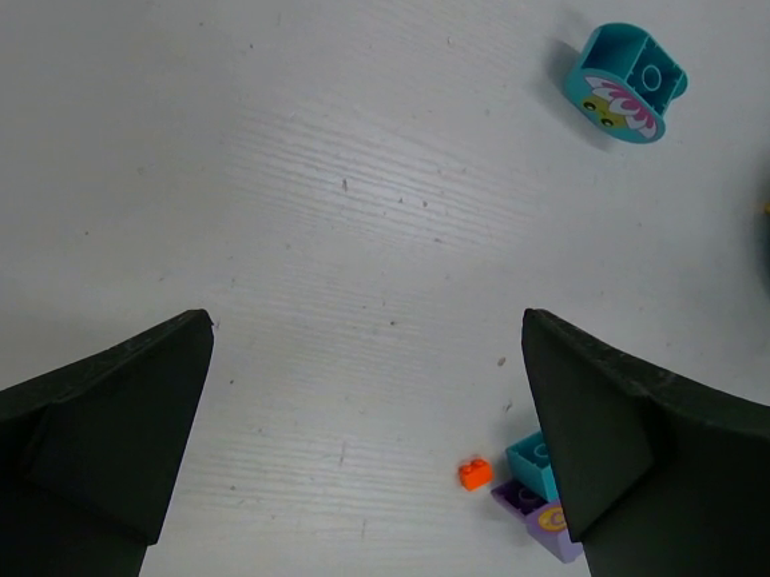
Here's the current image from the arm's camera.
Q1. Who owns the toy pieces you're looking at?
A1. I can't tell from the photo.

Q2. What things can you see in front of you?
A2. I can see some toy bricks, a dark object cut off at the right edge and my two dark gripper fingers, all over a pale, speckled surface.

Q3. From where this photo was taken, how far away is the printed teal brick located at (627, 80)? Round it.
A3. 0.27m

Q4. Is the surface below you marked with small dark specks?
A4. Yes, small dark specks are scattered across it.

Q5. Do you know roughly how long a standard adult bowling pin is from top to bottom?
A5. A standard tenpin bowling pin is about 38 centimetres tall.

